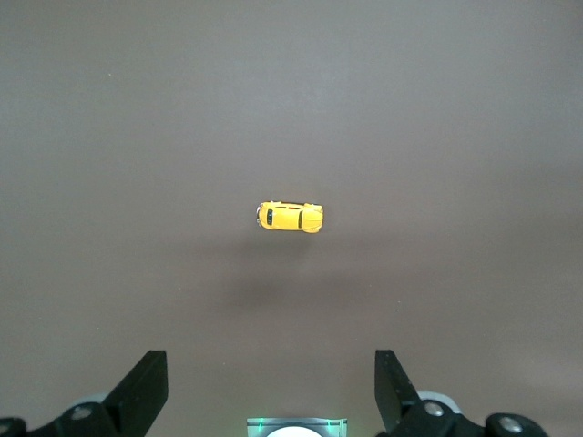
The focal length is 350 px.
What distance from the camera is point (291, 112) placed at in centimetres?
56.8

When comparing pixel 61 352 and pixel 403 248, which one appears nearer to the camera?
pixel 403 248

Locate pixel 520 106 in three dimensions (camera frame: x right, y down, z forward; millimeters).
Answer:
(363, -186, 562)

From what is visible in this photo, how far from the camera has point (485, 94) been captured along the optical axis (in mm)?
559

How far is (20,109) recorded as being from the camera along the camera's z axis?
1.874ft

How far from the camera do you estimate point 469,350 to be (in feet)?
2.133

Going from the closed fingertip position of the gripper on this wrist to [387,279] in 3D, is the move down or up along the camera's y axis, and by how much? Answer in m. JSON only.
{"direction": "down", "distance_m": 0.038}

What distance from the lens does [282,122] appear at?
0.571m

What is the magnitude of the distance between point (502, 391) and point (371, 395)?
0.818 feet

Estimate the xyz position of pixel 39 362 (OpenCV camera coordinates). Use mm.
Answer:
(-483, 267, 664)

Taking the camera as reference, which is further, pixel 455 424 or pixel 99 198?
pixel 99 198

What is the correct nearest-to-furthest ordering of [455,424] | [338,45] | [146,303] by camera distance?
[455,424]
[338,45]
[146,303]

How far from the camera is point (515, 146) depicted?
0.575m

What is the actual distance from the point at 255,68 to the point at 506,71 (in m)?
0.396

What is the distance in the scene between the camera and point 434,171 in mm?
585

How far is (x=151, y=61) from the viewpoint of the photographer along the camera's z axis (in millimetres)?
554

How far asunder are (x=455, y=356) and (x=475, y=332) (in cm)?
5.7

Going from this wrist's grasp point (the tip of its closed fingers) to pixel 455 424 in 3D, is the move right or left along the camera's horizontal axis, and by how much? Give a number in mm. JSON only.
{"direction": "right", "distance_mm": 56}

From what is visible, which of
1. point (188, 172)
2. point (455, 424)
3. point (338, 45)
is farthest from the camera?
point (188, 172)

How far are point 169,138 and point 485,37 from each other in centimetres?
52.4

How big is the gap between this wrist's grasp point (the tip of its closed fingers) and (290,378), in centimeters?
55.3

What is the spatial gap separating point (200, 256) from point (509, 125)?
0.560 metres

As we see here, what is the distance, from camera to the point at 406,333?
644 mm

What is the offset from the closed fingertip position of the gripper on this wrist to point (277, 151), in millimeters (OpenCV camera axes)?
(-17, -179, 417)

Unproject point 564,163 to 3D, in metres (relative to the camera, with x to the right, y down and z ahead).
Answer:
(0.447, -0.098, 0.579)

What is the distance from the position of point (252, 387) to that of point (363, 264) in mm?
318

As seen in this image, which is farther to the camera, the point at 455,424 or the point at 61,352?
the point at 61,352
